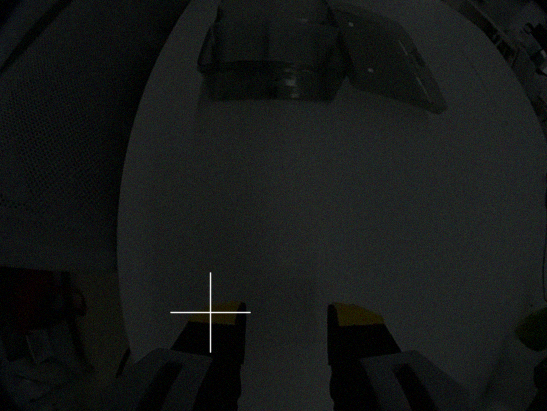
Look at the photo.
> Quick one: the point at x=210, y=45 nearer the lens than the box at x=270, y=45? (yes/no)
yes
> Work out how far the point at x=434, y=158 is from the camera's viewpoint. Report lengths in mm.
172
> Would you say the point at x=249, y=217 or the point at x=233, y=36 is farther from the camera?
point at x=233, y=36
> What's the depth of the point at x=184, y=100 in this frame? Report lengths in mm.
172
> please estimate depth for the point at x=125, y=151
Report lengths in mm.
168
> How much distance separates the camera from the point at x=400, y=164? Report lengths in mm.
167
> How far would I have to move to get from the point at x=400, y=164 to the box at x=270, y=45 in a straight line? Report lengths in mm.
184
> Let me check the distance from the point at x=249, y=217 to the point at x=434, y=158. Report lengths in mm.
192
